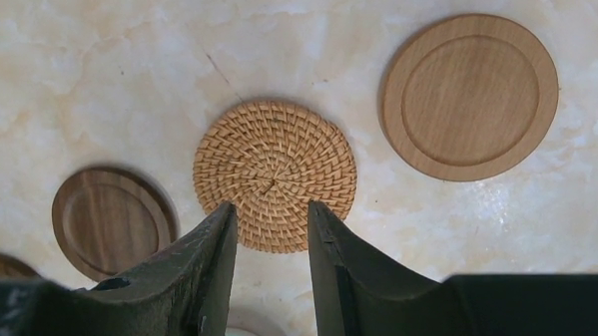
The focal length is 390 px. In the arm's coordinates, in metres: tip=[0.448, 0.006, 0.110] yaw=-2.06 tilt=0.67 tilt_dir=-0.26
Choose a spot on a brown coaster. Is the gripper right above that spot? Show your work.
Brown coaster: pixel (469, 93)
Spot straight below the gripper: (300, 162)
Error right in the picture ≈ 0.089 m
Error up in the picture ≈ 0.043 m
Picture right, in the arm's axes = (cos(yaw), sin(yaw)) = (cos(-2.06), sin(-2.06)) = (-0.470, -0.883)
Picture up, in the arm's axes = (-sin(yaw), cos(yaw)) = (0.883, -0.470)
Move = error right * picture right + error up * picture up = 0.089 * (-0.470, -0.883) + 0.043 * (0.883, -0.470) = (-0.004, -0.099) m
Goal = tip + move = (0.448, 0.006) + (-0.004, -0.099) = (0.444, -0.093) m
Length of the move = sqrt((-0.004)^2 + (-0.099)^2) = 0.099 m
Lined up (within 0.02 m)? 0.099 >= 0.02, so no
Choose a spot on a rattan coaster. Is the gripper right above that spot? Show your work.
Rattan coaster: pixel (270, 158)
Spot straight below the gripper: (300, 162)
Error right in the picture ≈ -0.019 m
Error up in the picture ≈ 0.001 m
Picture right, in the arm's axes = (cos(yaw), sin(yaw)) = (cos(-2.06), sin(-2.06)) = (-0.470, -0.883)
Picture up, in the arm's axes = (-sin(yaw), cos(yaw)) = (0.883, -0.470)
Move = error right * picture right + error up * picture up = -0.019 * (-0.470, -0.883) + 0.001 * (0.883, -0.470) = (0.010, 0.016) m
Goal = tip + move = (0.448, 0.006) + (0.010, 0.016) = (0.458, 0.022) m
Length of the move = sqrt(0.010^2 + 0.016^2) = 0.019 m
Lined up (within 0.02 m)? 0.019 < 0.02, so yes
